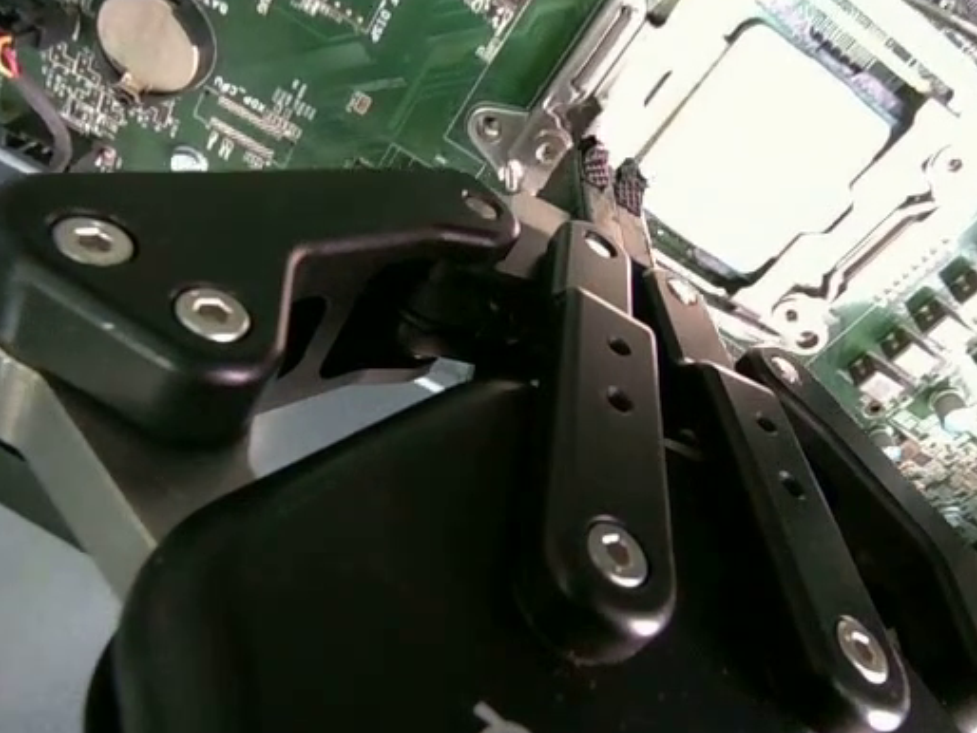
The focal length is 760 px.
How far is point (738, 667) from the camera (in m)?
0.08
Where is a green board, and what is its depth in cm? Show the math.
Pixel: (365, 29)
Endpoints: (63, 43), (571, 43)
Span in the image = 571 - 63 = 508 px
Real span ≈ 10.6 cm
Distance from the camera = focal length · real span / span in the image = 760 · 10.6 / 508 = 15.9 cm
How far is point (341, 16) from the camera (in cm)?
14.9
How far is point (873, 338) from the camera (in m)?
0.19
